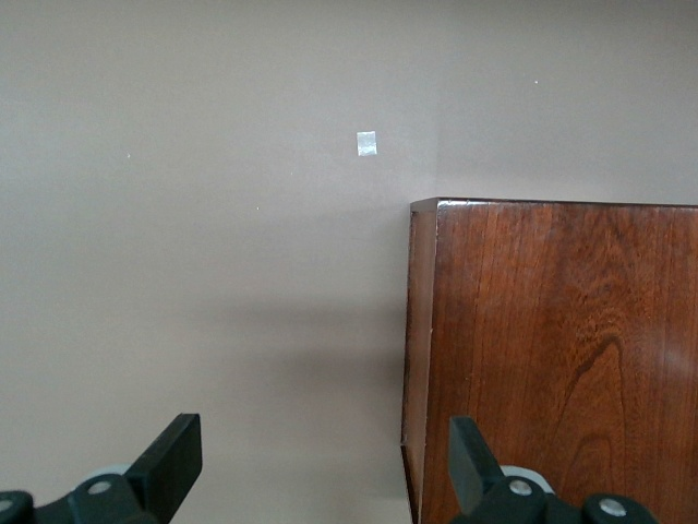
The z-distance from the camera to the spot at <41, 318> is 586 mm.
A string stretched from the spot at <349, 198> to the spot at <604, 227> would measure 304 mm.
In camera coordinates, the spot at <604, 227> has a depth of 352 mm.
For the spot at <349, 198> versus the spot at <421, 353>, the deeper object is the spot at <349, 198>.
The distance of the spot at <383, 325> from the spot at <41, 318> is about 477 mm.
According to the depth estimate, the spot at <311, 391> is 592 mm from the camera.
